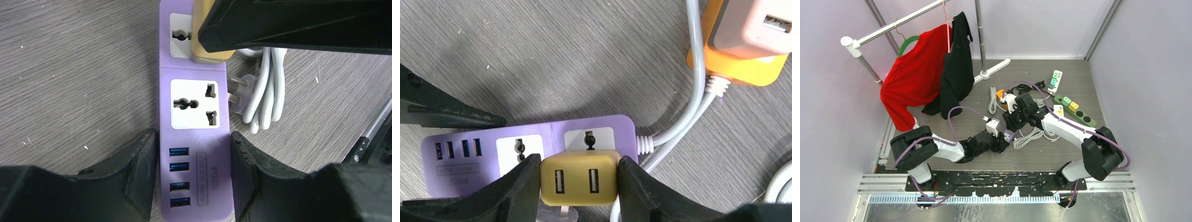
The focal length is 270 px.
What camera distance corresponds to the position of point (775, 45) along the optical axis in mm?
133

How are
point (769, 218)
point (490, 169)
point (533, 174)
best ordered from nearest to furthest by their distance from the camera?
point (769, 218) < point (533, 174) < point (490, 169)

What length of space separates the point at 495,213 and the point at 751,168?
0.201m

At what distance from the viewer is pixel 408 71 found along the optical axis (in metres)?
0.137

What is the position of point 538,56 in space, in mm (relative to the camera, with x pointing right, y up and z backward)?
(-44, 42, -207)

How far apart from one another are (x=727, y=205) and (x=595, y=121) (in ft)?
0.425

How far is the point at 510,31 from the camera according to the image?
20.6 centimetres

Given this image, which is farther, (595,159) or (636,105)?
(636,105)

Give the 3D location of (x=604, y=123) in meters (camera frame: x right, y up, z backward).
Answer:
(0.005, -0.008, -0.178)

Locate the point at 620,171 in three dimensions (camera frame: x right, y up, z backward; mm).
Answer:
(12, -29, -131)

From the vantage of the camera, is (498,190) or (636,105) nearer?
(498,190)

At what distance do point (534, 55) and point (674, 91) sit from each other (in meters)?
0.109

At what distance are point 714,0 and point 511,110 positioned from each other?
0.164 m

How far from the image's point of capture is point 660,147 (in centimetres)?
20.1

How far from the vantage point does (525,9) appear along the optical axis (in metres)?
0.203

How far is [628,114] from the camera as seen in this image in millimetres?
209

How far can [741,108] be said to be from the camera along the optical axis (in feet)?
0.664

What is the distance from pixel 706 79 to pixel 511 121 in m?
0.149

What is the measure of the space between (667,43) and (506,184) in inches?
6.00

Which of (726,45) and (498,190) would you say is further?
(726,45)

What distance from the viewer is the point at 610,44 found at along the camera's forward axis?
7.98 inches

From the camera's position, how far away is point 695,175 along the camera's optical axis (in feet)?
0.695

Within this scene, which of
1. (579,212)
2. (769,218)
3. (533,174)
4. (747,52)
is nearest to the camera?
(769,218)
